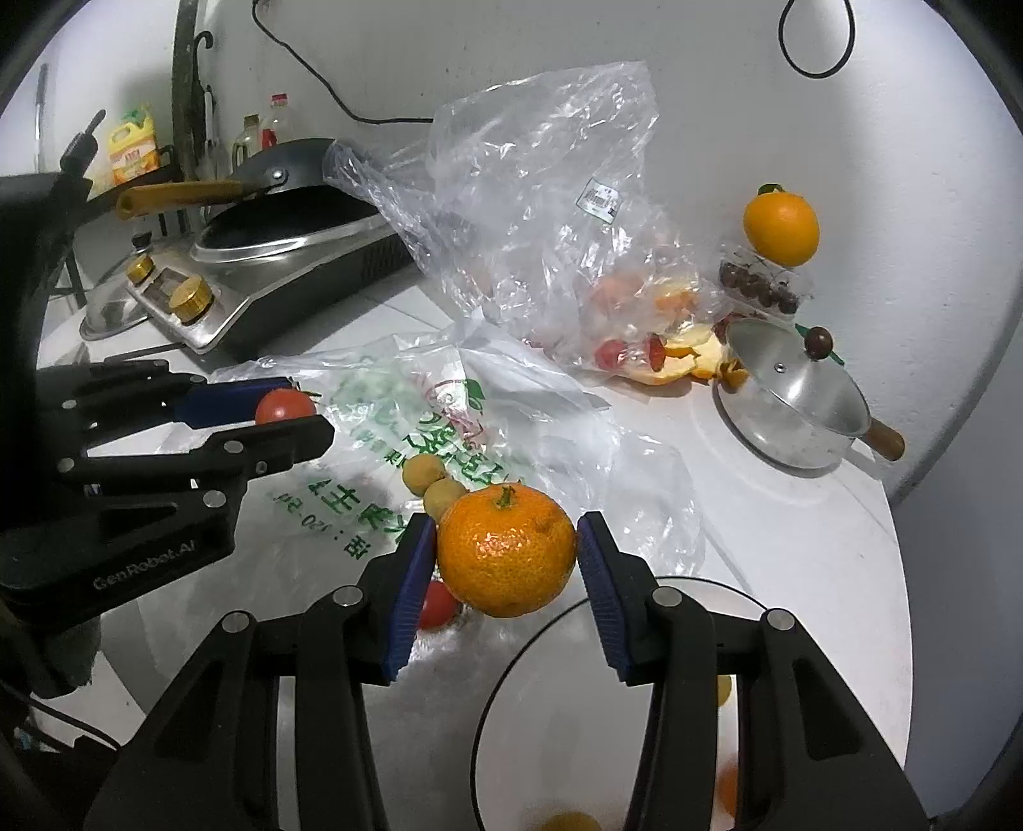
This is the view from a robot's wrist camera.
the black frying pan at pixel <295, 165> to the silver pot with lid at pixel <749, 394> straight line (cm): 55
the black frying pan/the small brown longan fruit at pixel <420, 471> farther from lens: black frying pan
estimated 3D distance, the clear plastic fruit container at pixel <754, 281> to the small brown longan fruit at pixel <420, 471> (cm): 42
